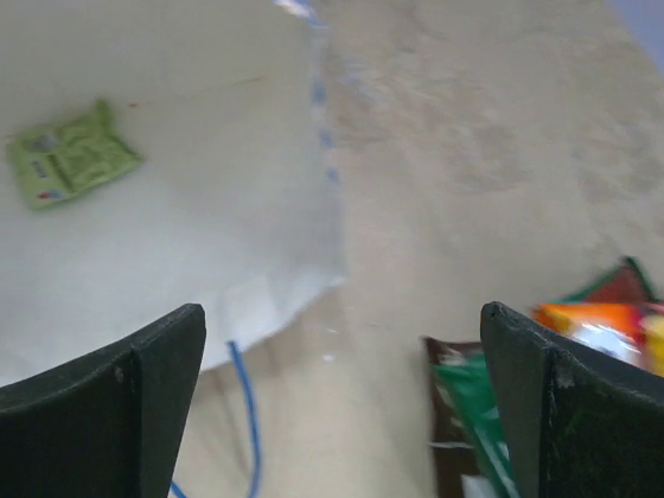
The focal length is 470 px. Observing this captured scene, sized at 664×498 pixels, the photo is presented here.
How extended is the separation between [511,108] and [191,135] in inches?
12.70

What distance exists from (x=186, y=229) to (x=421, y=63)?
0.298 m

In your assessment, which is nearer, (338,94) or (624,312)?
(624,312)

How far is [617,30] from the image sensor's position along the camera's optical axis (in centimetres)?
53.6

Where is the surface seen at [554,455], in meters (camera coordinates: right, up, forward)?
(0.047, -0.044, 0.095)

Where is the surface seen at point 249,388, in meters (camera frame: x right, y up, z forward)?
(-0.063, -0.107, 0.357)

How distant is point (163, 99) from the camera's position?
447 mm

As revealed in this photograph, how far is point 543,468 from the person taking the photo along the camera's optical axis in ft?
0.330

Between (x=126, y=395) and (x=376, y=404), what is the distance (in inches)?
11.50

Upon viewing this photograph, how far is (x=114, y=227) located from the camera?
0.402m

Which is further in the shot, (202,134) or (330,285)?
(202,134)

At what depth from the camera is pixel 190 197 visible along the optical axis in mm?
416

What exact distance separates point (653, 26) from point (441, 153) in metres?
0.316

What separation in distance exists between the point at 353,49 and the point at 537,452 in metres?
0.468

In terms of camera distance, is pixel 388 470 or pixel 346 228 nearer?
pixel 388 470

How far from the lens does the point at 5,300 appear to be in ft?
1.224

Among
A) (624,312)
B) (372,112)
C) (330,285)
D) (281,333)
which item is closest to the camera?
(624,312)

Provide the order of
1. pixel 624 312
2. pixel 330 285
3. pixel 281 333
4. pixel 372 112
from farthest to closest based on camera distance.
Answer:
pixel 372 112, pixel 281 333, pixel 330 285, pixel 624 312

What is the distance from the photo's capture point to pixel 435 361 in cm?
34.0

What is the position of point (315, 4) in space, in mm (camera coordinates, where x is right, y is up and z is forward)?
(-17, 268, 515)

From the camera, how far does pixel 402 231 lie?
41.9 cm

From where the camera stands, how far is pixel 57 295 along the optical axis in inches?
14.83

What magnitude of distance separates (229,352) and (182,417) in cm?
19.7
